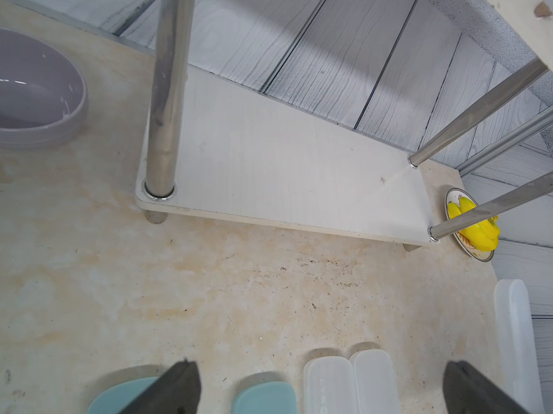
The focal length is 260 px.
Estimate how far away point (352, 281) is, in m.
0.446
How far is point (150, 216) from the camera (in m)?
0.309
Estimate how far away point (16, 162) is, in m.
0.271
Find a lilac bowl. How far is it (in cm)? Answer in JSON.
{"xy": [3, 87], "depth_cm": 27.0}
